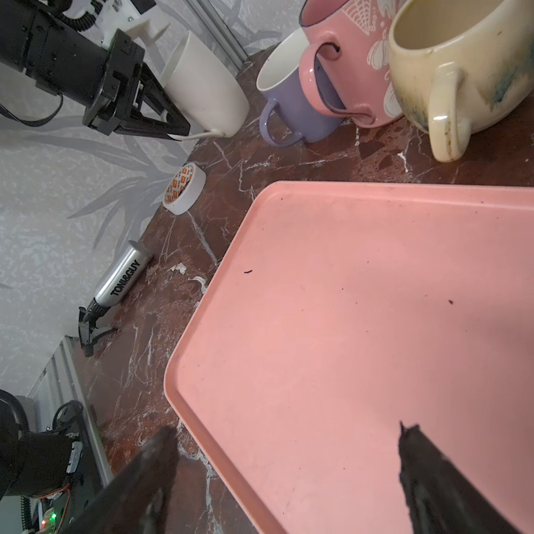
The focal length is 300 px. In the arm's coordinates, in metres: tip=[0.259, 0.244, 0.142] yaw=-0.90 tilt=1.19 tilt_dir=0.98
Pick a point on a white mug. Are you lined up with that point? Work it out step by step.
White mug: at (199, 82)
Going straight down, the gripper lands at: (411, 466)
Offset right in the image ≈ -0.114 m
Offset up in the image ≈ 0.358 m
Image right, in the arm's axes = (cos(yaw), sin(yaw)) = (cos(-0.90), sin(-0.90)) = (0.622, -0.783)
Image up, in the arm's axes = (-sin(yaw), cos(yaw)) = (0.783, 0.622)
Move = offset right × image right + offset up × image up = -0.114 × (0.622, -0.783) + 0.358 × (0.783, 0.622) = (0.209, 0.312) m
New position = tip + move = (0.259, 0.244) + (0.209, 0.312) = (0.468, 0.556) m
Length of the move = √(0.209² + 0.312²) = 0.376 m
Lined up (within 0.02 m)? 0.376 ≥ 0.02, so no
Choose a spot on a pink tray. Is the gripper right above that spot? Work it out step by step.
Pink tray: at (510, 317)
Going straight down, the gripper lands at: (411, 466)
Offset right in the image ≈ 0.076 m
Offset up in the image ≈ 0.067 m
Image right, in the arm's axes = (cos(yaw), sin(yaw)) = (cos(-0.90), sin(-0.90)) = (0.622, -0.783)
Image up, in the arm's axes = (-sin(yaw), cos(yaw)) = (0.783, 0.622)
Move = offset right × image right + offset up × image up = 0.076 × (0.622, -0.783) + 0.067 × (0.783, 0.622) = (0.100, -0.018) m
New position = tip + move = (0.259, 0.244) + (0.100, -0.018) = (0.359, 0.226) m
Length of the move = √(0.100² + (-0.018)²) = 0.102 m
Lined up (within 0.02 m)? 0.102 ≥ 0.02, so no
